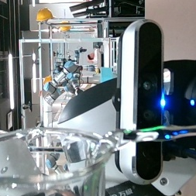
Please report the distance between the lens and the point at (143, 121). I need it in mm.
The point at (143, 121) sits about 196 mm away.

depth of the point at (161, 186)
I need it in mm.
Somewhere near 261 mm.

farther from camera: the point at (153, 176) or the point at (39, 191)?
The point at (153, 176), by depth.

